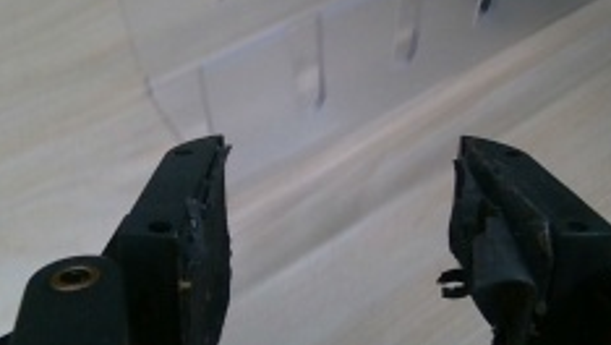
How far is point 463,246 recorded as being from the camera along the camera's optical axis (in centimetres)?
10.3

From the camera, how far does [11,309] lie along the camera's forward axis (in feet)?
0.595

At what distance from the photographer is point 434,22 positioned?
0.191 m

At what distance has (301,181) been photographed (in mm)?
209

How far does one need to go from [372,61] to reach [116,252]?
131 mm

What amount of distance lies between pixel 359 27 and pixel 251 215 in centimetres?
7.6

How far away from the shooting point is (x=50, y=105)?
0.226 m

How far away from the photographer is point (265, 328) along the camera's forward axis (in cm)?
18.0

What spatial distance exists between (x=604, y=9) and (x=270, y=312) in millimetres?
208

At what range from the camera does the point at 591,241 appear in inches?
2.88

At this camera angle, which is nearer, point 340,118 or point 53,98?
point 340,118

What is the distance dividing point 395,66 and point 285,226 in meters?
0.068

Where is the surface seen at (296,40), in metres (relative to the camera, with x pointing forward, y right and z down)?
(0.155, -0.003, -0.036)

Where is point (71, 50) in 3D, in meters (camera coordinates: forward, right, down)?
(0.243, -0.102, -0.053)

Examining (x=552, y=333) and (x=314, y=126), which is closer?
(x=552, y=333)

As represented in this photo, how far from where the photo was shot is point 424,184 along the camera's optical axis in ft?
0.688

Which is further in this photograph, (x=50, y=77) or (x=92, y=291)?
(x=50, y=77)
